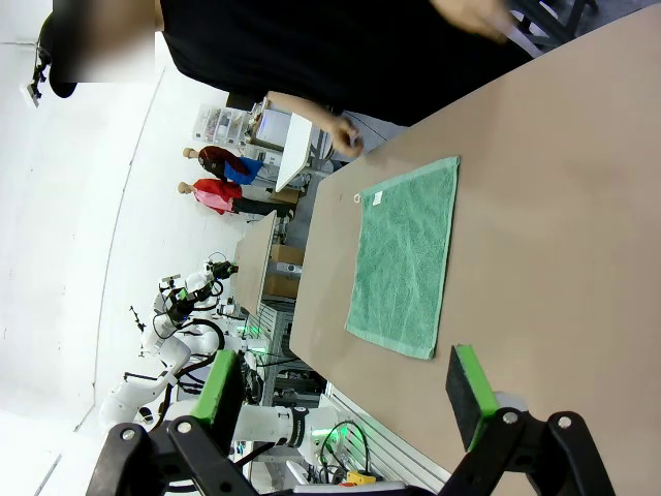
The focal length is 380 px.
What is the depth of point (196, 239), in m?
4.94
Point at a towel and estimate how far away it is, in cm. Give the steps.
Pixel: (405, 258)
Endpoints: (387, 349), (410, 172)
Apparent span = √((410 − 387)² + (349 − 172)²) = 178 px
Physical span ≈ 34.8 cm
Depth = focal length × physical span ÷ apparent span = 380 × 34.8 ÷ 178 = 74.3 cm
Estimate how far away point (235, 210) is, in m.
5.07
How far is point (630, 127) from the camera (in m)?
0.30
